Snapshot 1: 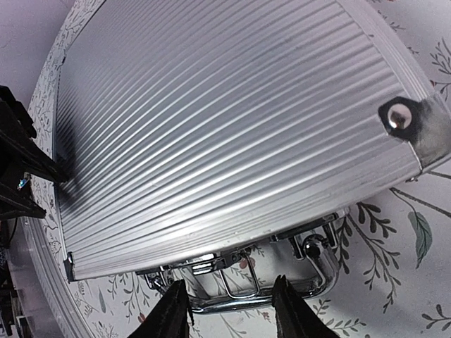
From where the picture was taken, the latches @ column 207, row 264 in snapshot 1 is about 9.7 cm away.
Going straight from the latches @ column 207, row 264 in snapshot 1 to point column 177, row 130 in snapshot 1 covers 5.7 cm.
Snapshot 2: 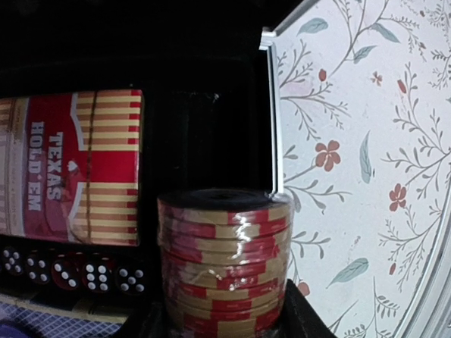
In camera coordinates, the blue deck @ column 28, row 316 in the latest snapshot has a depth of 8.6 cm.
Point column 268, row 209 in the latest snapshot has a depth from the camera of 6.3 cm.
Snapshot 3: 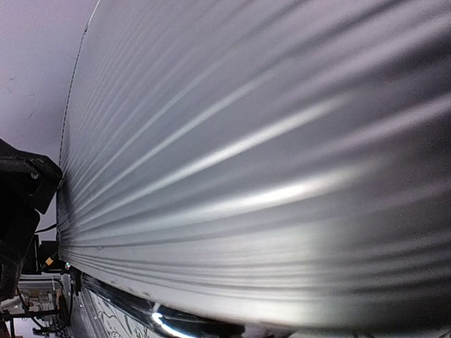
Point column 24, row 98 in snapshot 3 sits 43.5 cm from the camera.
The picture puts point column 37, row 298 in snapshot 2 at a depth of 8.9 cm.
